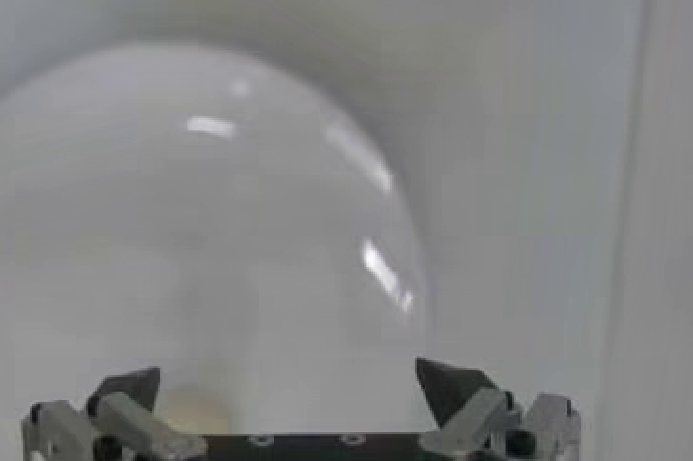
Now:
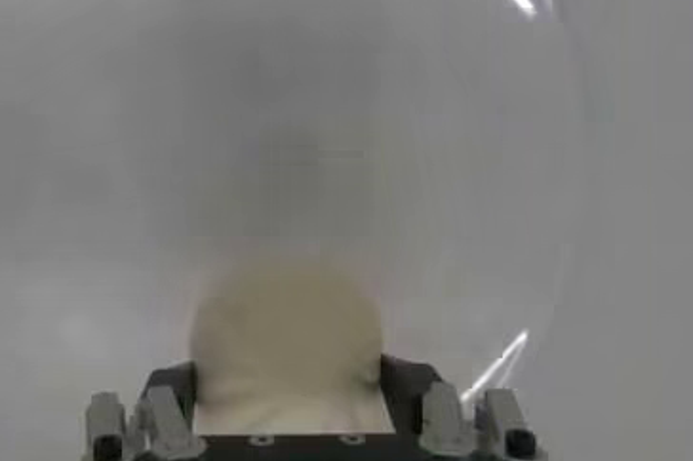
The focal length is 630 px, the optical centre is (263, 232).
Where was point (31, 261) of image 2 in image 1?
[42, 364]
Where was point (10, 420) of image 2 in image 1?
out of view
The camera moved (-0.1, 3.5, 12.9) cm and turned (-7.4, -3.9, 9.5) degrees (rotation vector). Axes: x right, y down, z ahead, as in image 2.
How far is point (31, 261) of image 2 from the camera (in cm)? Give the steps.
Same point in image 1: (42, 364)
Lens distortion: small
Corrected for the turn = (42, 364) rotated by (7.4, 3.9, -9.5) degrees = (110, 309)
Parallax in x = 110 - 31 = 79 px
Pixels from centre = 110 - 263 = -153 px
Depth = (focal length * move right - pixels from centre * move ahead) / parallax = (630 * (-0.1) - (-153) * 12.9) / 79 = (-63 - (-1973.7)) / 79 = 1910.7 / 79 = 24.2 cm
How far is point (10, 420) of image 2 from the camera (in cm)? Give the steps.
Same point in image 1: out of view, so can't triangulate
Estimated depth ≈ 24.4 cm
